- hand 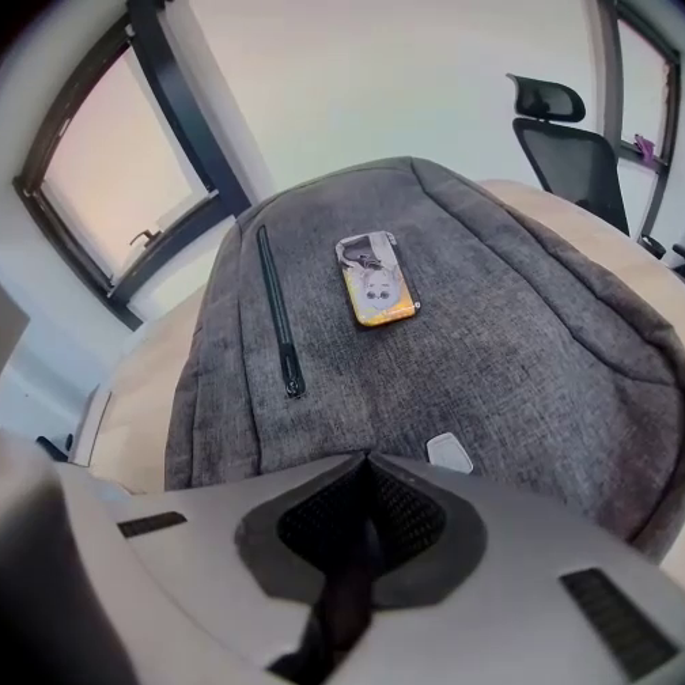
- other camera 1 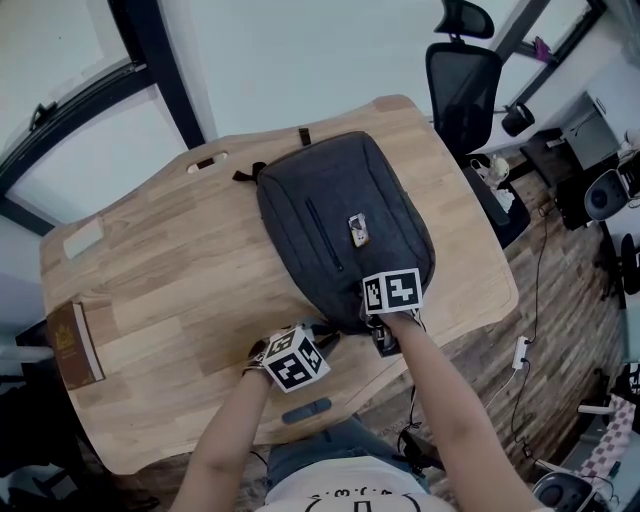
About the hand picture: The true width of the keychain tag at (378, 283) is 3.9 cm.
